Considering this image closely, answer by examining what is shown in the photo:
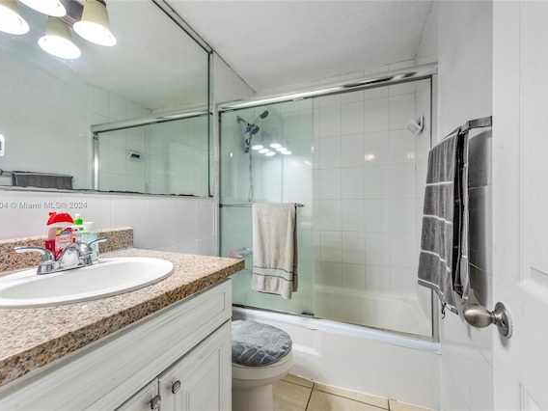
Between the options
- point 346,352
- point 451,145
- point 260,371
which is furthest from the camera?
point 346,352

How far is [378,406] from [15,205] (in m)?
1.81

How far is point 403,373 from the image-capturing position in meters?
1.27

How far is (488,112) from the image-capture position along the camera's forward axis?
28.8 inches

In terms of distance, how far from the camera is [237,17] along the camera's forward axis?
1.51 meters

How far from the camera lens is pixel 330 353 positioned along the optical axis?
1.41 meters

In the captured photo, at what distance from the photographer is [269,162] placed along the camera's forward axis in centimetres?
172

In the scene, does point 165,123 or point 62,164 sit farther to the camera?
point 165,123

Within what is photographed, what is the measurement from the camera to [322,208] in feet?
7.71

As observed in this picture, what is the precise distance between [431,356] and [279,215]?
1.09 metres

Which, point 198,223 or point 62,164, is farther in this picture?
point 198,223

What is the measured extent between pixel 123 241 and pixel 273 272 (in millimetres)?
892

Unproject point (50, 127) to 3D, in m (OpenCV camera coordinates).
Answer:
(-0.82, -0.28, 0.87)

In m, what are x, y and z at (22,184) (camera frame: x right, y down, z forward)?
(-0.83, -0.07, 0.78)

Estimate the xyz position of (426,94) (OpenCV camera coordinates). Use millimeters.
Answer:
(1004, -732, 1578)

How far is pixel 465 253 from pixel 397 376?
0.95 meters

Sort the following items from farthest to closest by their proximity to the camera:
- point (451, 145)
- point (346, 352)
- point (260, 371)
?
point (346, 352) → point (260, 371) → point (451, 145)

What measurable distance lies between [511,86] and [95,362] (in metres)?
0.90

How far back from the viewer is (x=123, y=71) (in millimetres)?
1159

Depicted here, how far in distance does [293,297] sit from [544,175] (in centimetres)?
142

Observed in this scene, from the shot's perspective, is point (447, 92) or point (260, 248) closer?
point (447, 92)

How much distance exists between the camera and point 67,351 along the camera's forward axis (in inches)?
14.7

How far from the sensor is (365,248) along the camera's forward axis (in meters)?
2.20
